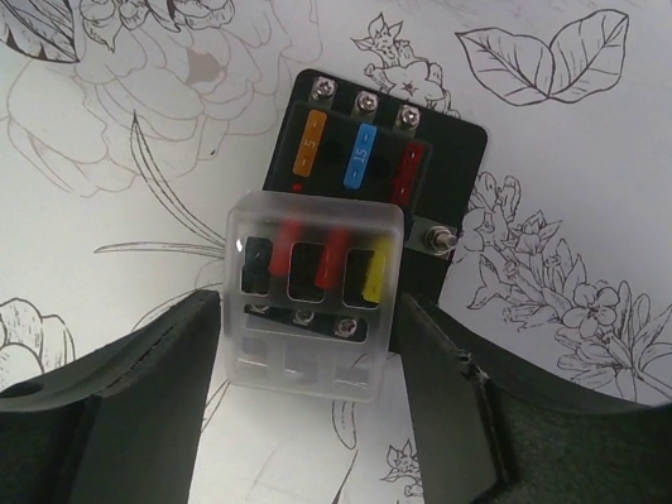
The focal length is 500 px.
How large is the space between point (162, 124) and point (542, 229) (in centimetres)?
14.2

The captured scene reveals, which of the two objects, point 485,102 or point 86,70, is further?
point 485,102

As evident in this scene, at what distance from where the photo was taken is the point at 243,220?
0.138 metres

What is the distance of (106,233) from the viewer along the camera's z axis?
0.542ft

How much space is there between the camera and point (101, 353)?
0.091 m

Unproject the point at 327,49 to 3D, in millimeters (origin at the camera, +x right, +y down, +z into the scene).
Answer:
(-3, -70, 171)

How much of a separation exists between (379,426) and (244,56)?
14.1cm

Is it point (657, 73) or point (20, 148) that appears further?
point (657, 73)

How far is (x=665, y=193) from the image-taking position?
0.194 metres

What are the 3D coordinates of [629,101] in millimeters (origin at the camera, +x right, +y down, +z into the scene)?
(110, -57, 189)

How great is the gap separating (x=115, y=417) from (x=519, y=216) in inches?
6.26

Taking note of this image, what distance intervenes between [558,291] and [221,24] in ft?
0.511

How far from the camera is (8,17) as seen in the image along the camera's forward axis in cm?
15.5

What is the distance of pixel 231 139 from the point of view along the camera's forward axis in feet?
0.554

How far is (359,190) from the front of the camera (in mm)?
154

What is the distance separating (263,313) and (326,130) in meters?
0.059

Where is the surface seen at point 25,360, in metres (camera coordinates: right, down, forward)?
(-0.106, 0.037, 0.165)

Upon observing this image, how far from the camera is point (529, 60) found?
0.182 m

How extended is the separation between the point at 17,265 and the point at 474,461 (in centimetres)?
15.5

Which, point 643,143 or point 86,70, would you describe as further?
point 643,143

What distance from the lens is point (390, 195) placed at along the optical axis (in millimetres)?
156
